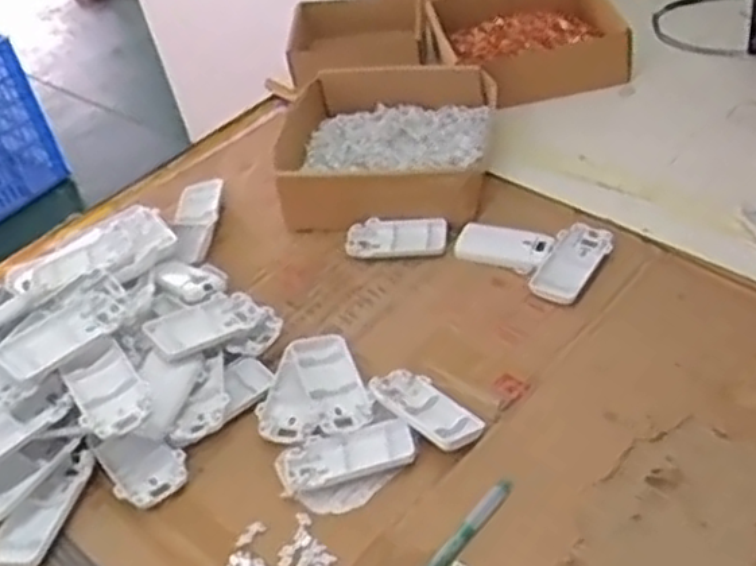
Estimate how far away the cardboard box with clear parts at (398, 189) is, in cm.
94.3
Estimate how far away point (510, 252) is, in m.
0.838
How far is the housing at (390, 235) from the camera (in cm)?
86.8
